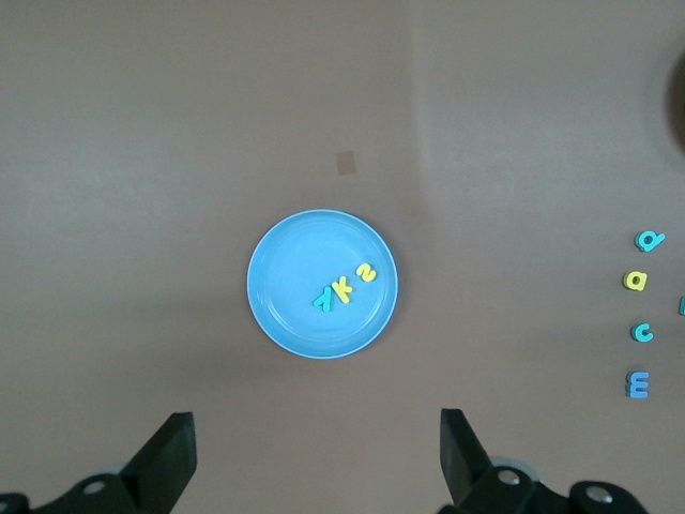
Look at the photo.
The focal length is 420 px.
**How much farther forward along the gripper's pointing direction is the blue plate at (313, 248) than the fingertips in inches? Format: JSON**
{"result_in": 15.7}

**In this wrist-cam shot, is the blue plate right of the fingers? Format: JSON**
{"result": false}

**State the up/down offset of the blue plate from the gripper's pointing line in the gripper frame. Report lengths in inches. Format: JSON Positive means down.**
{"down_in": -1.8}

